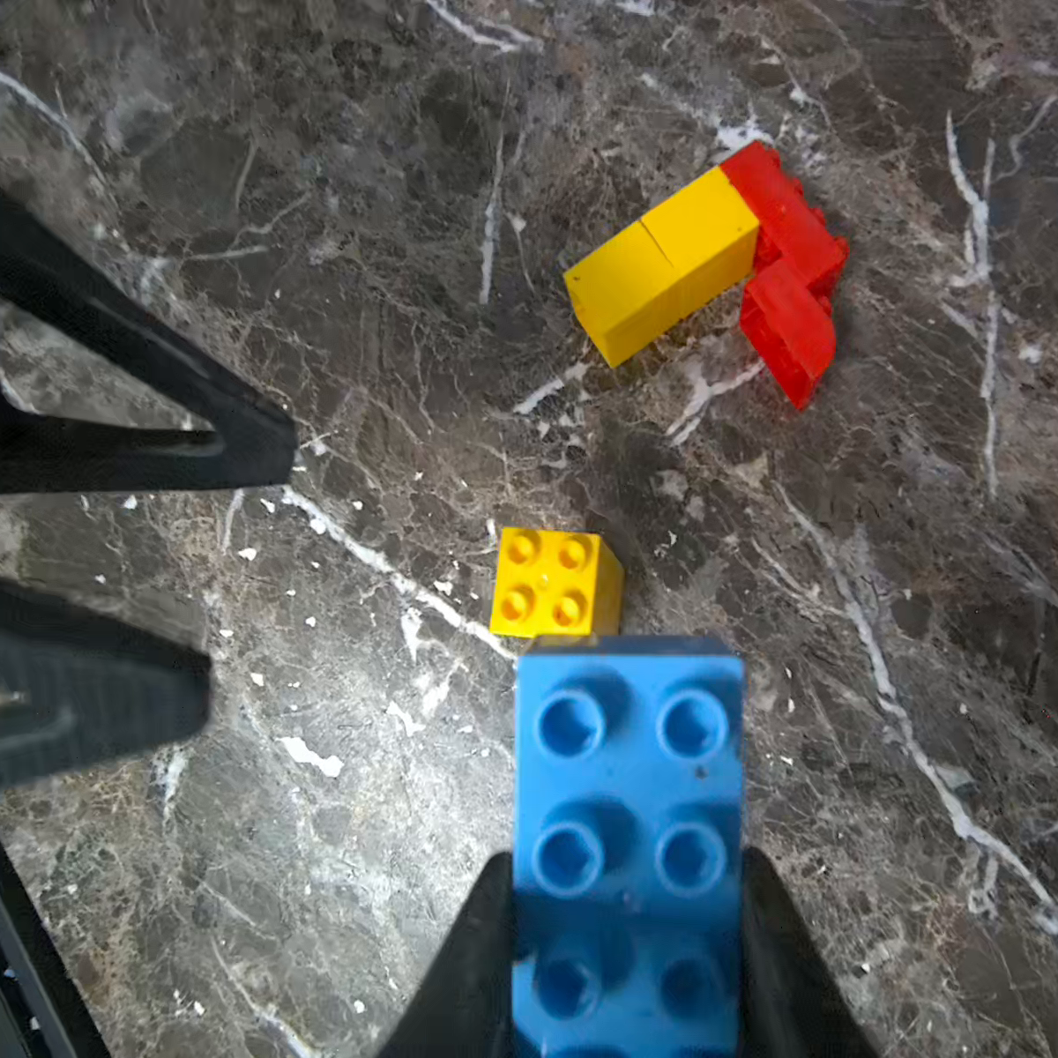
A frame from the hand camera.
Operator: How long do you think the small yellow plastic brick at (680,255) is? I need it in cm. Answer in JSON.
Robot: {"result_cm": 8.1}
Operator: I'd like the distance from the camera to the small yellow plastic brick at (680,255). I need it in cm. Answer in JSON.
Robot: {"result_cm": 24.4}
